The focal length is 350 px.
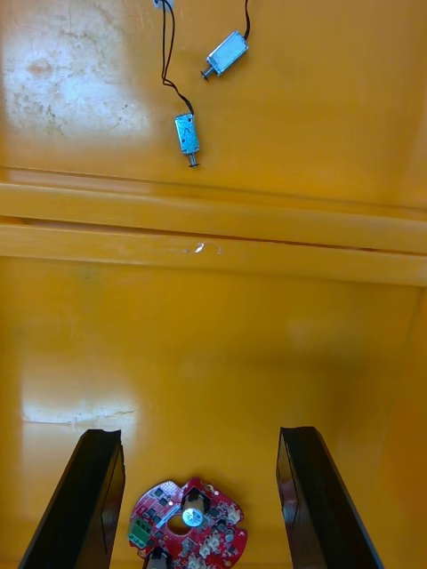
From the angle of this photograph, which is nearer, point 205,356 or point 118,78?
point 118,78

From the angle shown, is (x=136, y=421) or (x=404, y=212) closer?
(x=404, y=212)

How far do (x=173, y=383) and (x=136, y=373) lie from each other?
0.03 metres

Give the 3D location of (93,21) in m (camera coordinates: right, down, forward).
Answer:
(-0.061, -0.139, 0.188)

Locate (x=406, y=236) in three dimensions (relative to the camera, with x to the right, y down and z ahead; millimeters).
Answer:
(93, -18, 159)

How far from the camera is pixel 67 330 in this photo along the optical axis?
23.4 centimetres

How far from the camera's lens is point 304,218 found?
0.16 m

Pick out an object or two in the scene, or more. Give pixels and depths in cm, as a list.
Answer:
- circuit board [187,532]: 26.8 cm

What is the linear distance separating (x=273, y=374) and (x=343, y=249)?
0.12 m

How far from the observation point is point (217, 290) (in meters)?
0.23

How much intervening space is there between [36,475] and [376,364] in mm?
267

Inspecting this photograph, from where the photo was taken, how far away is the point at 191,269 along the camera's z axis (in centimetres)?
22.6

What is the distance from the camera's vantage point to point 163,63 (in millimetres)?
195

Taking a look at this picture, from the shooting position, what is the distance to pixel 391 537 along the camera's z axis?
10.82 inches

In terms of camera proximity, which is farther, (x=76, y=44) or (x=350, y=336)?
(x=350, y=336)

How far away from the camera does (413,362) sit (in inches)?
9.66

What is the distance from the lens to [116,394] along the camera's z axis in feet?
0.81

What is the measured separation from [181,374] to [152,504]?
112mm
